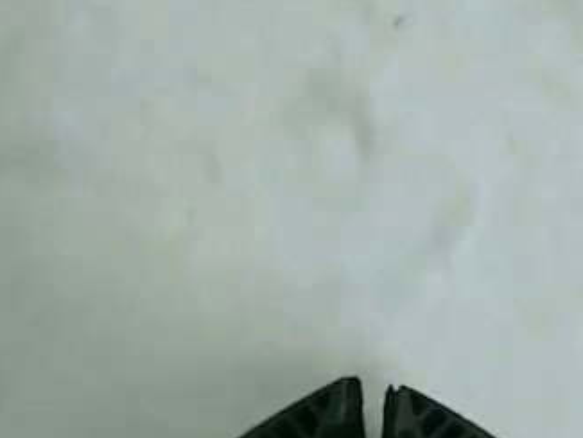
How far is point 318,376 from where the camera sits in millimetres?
148

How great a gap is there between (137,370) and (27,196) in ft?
0.12

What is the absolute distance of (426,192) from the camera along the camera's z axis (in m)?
0.15

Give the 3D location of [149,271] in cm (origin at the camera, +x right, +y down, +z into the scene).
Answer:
(-2.5, 1.0, 15.2)

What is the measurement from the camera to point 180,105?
0.516 feet

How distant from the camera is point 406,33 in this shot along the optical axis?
0.519 ft

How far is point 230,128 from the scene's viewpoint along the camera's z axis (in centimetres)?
15.6

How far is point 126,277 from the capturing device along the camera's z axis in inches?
6.00

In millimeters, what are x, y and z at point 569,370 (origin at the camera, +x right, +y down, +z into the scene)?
(53, 29, 148)

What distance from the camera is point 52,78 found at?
159 millimetres

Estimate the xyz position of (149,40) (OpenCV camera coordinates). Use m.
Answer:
(-0.026, -0.033, 0.159)

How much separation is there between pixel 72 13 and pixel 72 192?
0.109 ft

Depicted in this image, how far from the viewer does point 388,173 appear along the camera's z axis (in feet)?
0.51

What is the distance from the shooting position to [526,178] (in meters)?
0.15

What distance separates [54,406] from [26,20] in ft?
0.23

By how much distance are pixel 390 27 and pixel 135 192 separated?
57mm

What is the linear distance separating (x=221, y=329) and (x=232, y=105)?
42mm

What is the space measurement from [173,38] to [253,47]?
1.5cm
